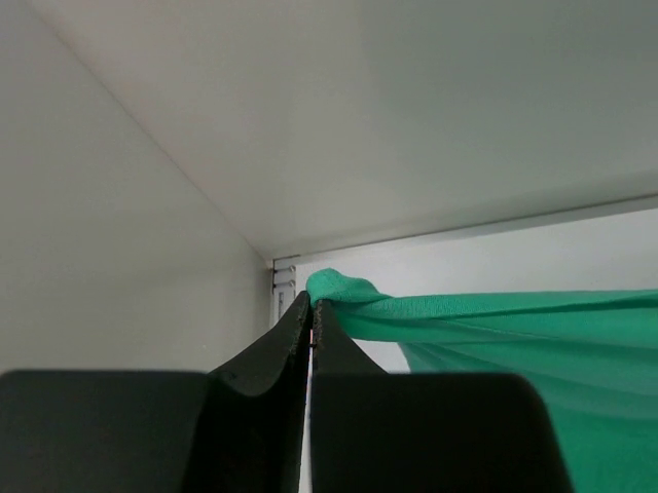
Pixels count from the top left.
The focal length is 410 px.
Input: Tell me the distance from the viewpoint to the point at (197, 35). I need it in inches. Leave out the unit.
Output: 15.0
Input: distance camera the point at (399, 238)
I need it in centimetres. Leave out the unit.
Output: 72.8
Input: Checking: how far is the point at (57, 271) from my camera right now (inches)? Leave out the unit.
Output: 13.1
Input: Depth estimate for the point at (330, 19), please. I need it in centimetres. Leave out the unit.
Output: 37.3
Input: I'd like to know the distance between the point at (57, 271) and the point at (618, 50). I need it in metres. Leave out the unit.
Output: 0.577
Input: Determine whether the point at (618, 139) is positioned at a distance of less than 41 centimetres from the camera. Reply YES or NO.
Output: NO.
